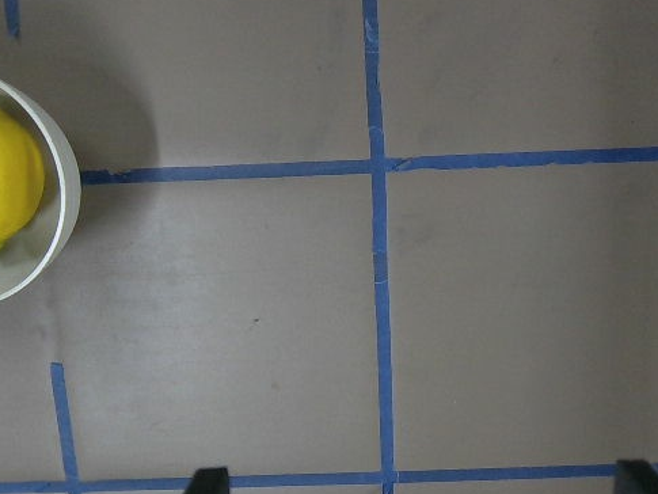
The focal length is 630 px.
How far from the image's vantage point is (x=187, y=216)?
1.512 ft

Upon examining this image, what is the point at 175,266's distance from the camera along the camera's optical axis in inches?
18.44

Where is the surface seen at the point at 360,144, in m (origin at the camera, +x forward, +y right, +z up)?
(0.442, 0.022, 0.072)

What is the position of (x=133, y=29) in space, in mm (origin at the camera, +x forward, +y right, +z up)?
(441, -133, 149)

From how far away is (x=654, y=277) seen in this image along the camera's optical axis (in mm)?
441

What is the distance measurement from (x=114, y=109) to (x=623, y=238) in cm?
37.0

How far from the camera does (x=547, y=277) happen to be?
44.7 cm

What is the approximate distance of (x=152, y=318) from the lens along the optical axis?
47.7 centimetres

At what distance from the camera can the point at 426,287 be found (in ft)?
1.496

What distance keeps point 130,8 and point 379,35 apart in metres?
0.169

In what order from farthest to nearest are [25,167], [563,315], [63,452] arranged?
[63,452] → [563,315] → [25,167]

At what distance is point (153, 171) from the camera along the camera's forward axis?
457mm

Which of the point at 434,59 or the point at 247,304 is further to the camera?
the point at 247,304

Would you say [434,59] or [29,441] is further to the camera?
[29,441]

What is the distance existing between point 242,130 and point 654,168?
290 millimetres

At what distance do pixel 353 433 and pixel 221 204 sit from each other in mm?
199

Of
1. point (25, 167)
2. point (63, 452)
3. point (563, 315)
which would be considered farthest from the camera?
point (63, 452)

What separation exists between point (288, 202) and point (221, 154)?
5.7 cm

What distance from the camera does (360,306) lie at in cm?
46.3

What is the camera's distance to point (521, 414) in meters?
0.468

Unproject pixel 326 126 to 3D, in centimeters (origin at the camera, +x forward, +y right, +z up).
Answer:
(44.1, -0.2, 8.4)

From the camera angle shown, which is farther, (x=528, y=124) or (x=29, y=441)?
(x=29, y=441)

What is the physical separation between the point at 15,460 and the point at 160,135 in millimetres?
281
